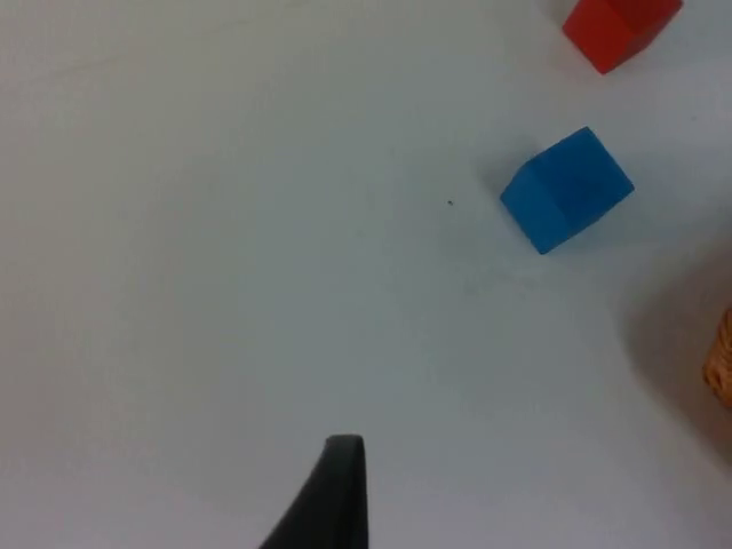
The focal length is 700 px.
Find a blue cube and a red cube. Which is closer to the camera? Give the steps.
Blue cube: at (566, 189), depth ≈ 41.8 cm
Red cube: at (618, 28), depth ≈ 48.1 cm
Comparison: 41.8 < 48.1
Closer: blue cube
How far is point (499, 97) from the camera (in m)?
0.497
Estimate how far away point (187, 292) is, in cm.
42.2
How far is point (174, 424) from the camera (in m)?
0.395
